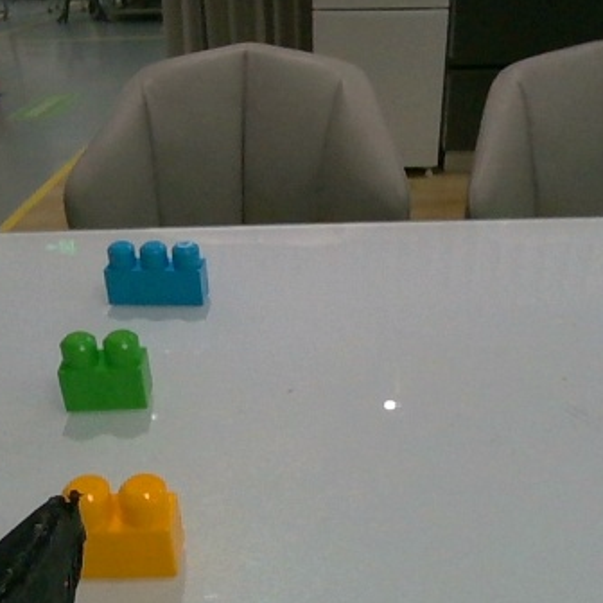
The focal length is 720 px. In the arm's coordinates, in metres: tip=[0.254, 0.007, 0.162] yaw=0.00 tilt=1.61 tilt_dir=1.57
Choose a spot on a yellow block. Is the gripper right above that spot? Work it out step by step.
Yellow block: pixel (124, 526)
Going straight down, the gripper lands: below the image
Offset right in the image ≈ -0.093 m
Offset up in the image ≈ 0.219 m
Image right, in the arm's axes = (cos(yaw), sin(yaw)) = (cos(0.00), sin(0.00)) = (1.000, 0.000)
Image up, in the arm's axes = (-sin(yaw), cos(yaw)) = (0.000, 1.000)
Move = offset right × image right + offset up × image up = -0.093 × (1.000, 0.000) + 0.219 × (0.000, 1.000) = (-0.093, 0.219) m
Target = tip + move = (0.254, 0.007) + (-0.093, 0.219) = (0.161, 0.226) m
Length of the move = √((-0.093)² + 0.219²) = 0.238 m
Lined up (within 0.02 m)? 0.238 ≥ 0.02, so no
